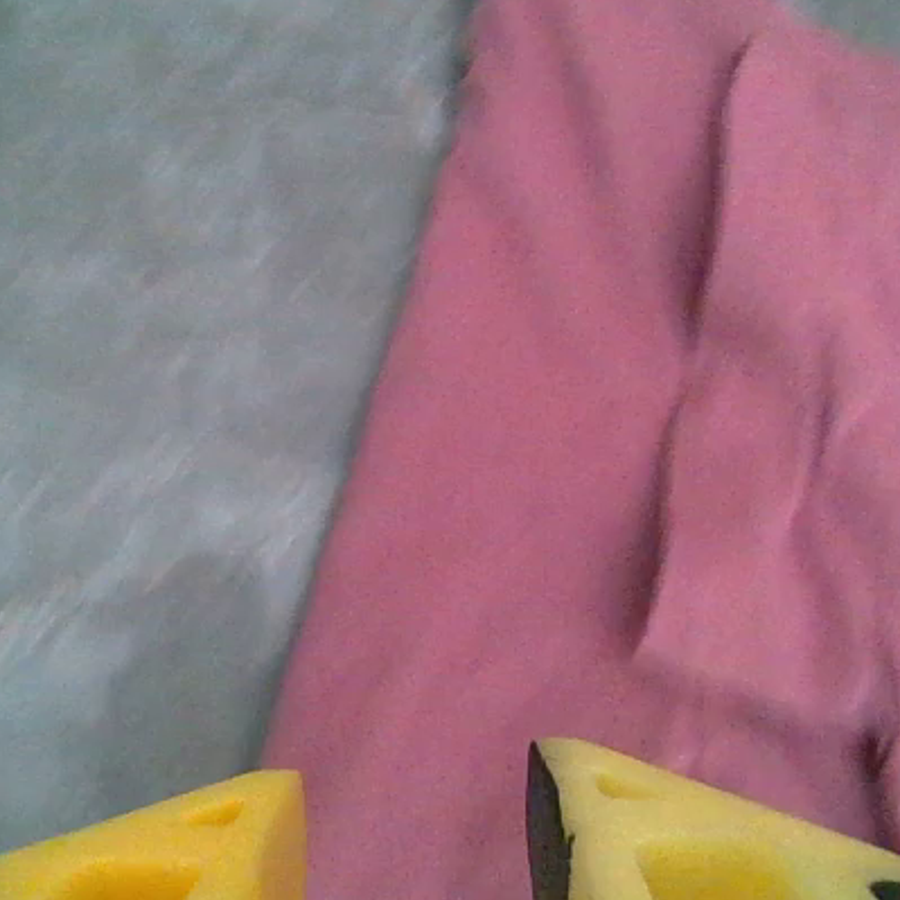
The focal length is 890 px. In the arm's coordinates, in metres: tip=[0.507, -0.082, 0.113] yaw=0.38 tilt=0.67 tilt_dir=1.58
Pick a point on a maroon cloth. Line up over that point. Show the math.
Maroon cloth: at (743, 486)
Spot straight below the gripper: (293, 702)
Offset right in the image ≈ 0.110 m
Offset up in the image ≈ 0.047 m
Image right, in the arm's axes = (cos(yaw), sin(yaw)) = (cos(0.38), sin(0.38)) = (0.929, 0.371)
Image up, in the arm's axes = (-sin(yaw), cos(yaw)) = (-0.371, 0.929)
Move = offset right × image right + offset up × image up = 0.110 × (0.929, 0.371) + 0.047 × (-0.371, 0.929) = (0.085, 0.084) m
Goal = tip + move = (0.507, -0.082) + (0.085, 0.084) = (0.592, 0.002) m
Length of the move = √(0.085² + 0.084²) = 0.120 m
Lined up before the move (within 0.02 m)? 0.120 ≥ 0.02, so no
